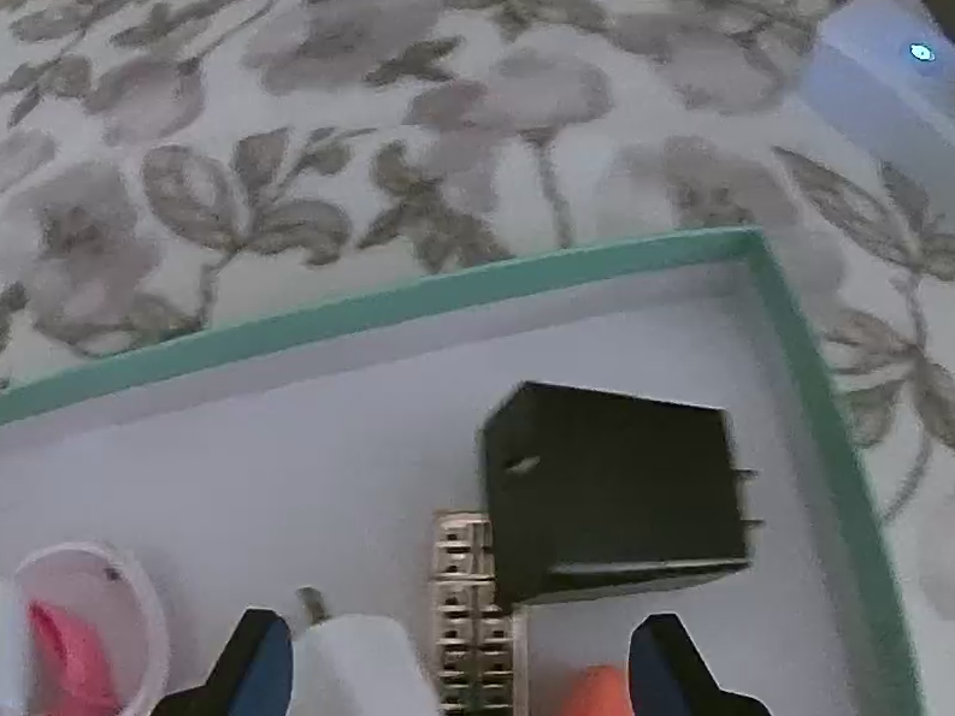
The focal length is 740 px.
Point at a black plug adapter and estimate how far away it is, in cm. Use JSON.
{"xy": [609, 492], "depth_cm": 14.2}
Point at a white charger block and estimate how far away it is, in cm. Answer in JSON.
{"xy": [884, 80], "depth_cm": 18.8}
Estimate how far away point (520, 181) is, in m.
0.215
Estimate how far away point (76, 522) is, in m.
0.195
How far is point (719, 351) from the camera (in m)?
0.190
